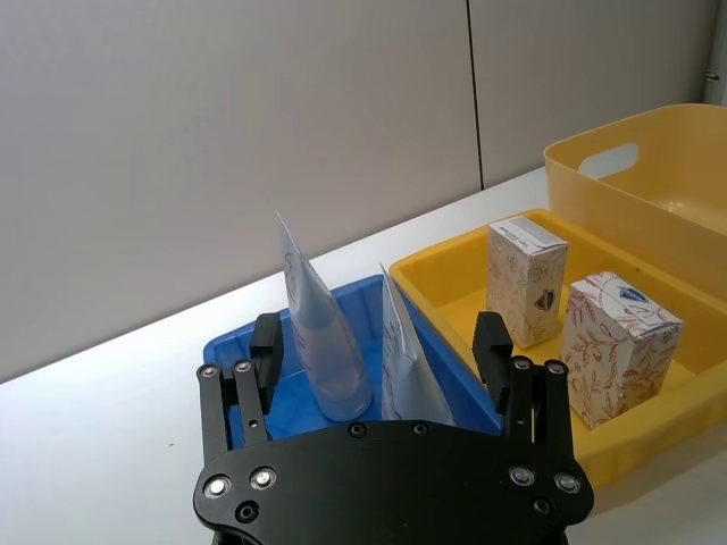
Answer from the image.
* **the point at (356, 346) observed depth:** 34 cm.
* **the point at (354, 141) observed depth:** 56 cm.
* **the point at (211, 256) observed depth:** 54 cm.
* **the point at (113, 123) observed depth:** 43 cm.
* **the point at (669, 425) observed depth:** 25 cm.
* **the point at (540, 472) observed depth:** 11 cm.
